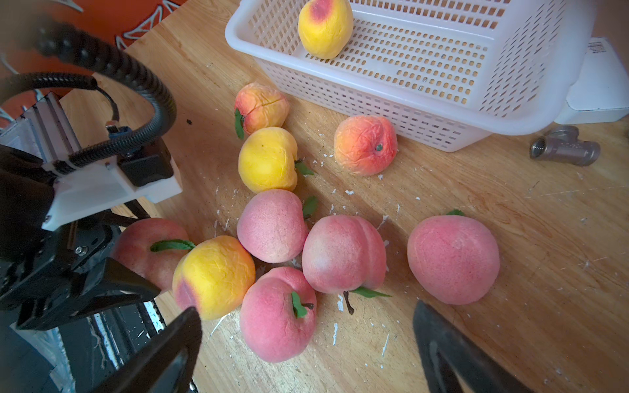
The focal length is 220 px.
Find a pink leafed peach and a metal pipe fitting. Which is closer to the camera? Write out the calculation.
Pink leafed peach: pixel (277, 313), depth ≈ 18.4 cm
Metal pipe fitting: pixel (565, 150), depth ≈ 23.8 cm
Comparison: 18.4 < 23.8
Closer: pink leafed peach
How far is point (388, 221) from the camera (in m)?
0.266
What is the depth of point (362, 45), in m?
0.360
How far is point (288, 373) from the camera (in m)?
0.230
